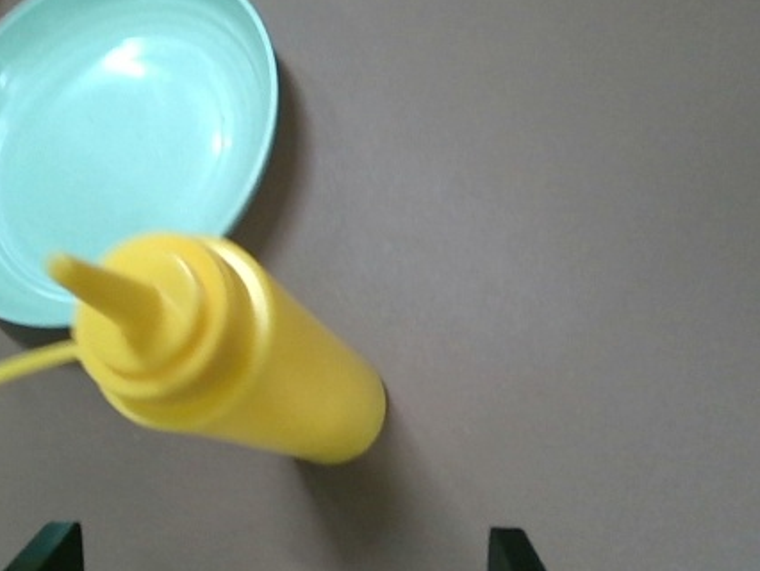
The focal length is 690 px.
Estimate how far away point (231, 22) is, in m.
0.343
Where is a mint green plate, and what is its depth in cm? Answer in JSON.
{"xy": [109, 115], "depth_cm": 36.2}
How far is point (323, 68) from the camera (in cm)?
33.9
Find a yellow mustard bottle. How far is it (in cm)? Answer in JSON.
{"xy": [193, 341], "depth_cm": 14.6}
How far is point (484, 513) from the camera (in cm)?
25.9
